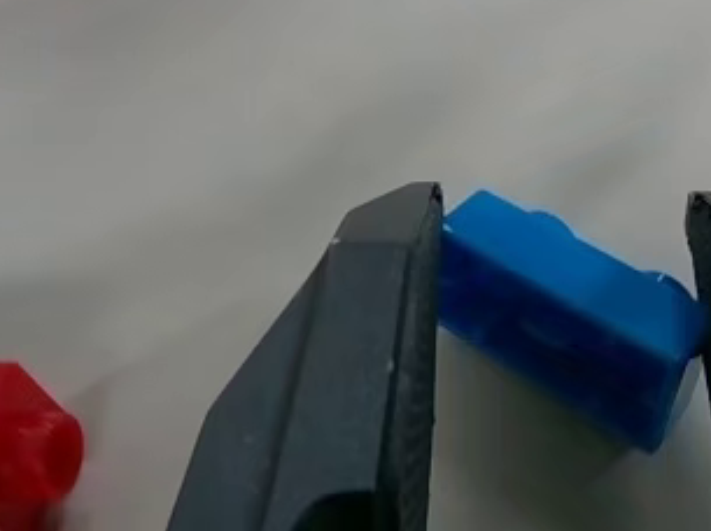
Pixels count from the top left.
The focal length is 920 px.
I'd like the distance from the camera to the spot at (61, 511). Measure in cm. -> 11.4 centimeters from the camera.
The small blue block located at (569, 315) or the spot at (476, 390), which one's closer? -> The small blue block located at (569, 315), it seems.
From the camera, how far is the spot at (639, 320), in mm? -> 90 millimeters from the camera.
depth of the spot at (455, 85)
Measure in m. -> Estimated at 0.143 meters.
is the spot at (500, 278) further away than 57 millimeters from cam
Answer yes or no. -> Yes.
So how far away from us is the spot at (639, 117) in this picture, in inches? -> 5.2 inches.
